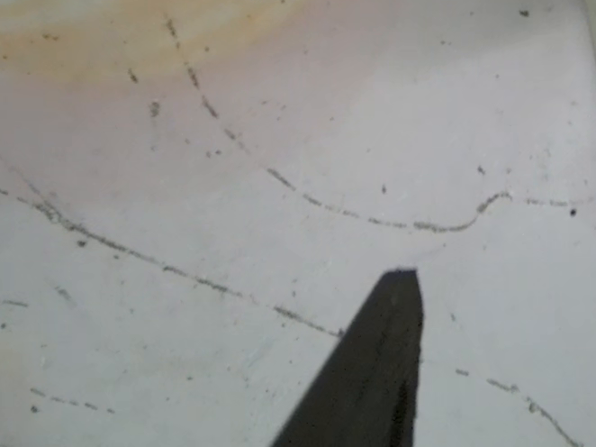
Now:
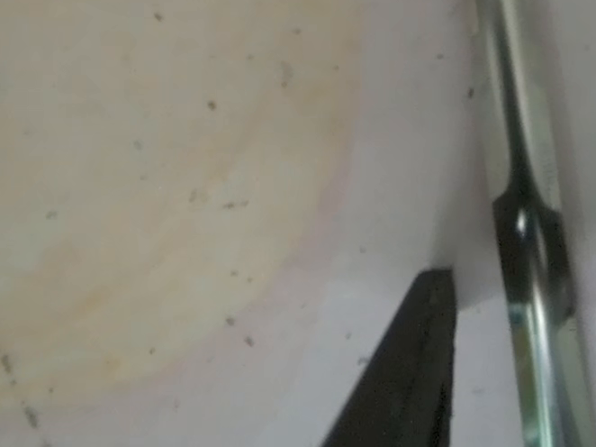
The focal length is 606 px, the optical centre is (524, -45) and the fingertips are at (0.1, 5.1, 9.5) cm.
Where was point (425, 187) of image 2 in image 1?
out of view
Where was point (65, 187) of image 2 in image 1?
out of view
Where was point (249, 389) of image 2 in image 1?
[361, 27]
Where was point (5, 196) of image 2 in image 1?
out of view
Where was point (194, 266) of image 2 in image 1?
out of view
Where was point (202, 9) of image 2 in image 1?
out of view
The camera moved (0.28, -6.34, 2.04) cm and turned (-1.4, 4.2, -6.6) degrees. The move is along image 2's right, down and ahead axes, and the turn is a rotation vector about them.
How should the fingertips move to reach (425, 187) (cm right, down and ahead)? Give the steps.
In image 1: out of view, so can't triangulate
Depth by eye ≈ 9.6 cm
Right of the camera ≈ -1.6 cm
Down from the camera ≈ 3.4 cm
Offset = (right, down, depth) - fingertips = (-1.6, 3.4, 9.6) - (0.1, 5.1, 9.5) = (-1.7, -1.7, 0.1) cm
Would the fingertips close on that exact spot? maybe
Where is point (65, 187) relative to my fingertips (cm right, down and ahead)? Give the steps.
In image 1: out of view, so can't triangulate
Depth by eye ≈ 9.6 cm
Right of the camera ≈ -7.3 cm
Down from the camera ≈ 3.4 cm
Offset = (right, down, depth) - fingertips = (-7.3, 3.4, 9.6) - (0.1, 5.1, 9.5) = (-7.4, -1.7, 0.1) cm
Would the fingertips close on that exact spot? no
